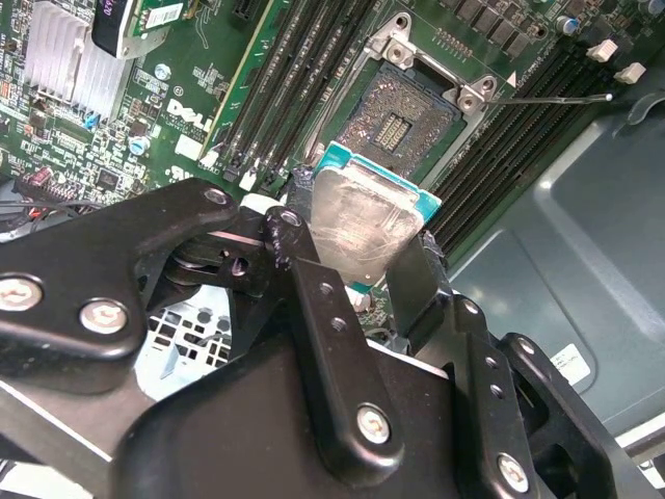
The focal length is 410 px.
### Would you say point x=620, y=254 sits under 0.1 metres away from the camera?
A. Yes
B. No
B

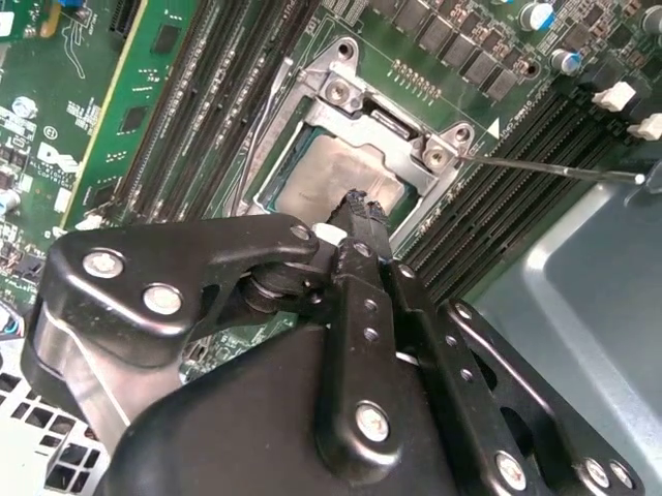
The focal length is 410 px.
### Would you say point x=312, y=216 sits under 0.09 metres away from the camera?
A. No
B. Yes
A

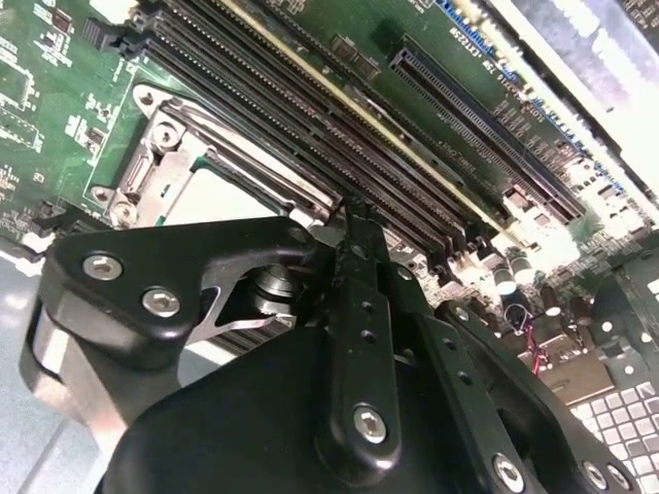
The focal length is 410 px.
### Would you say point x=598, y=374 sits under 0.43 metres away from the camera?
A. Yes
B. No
A

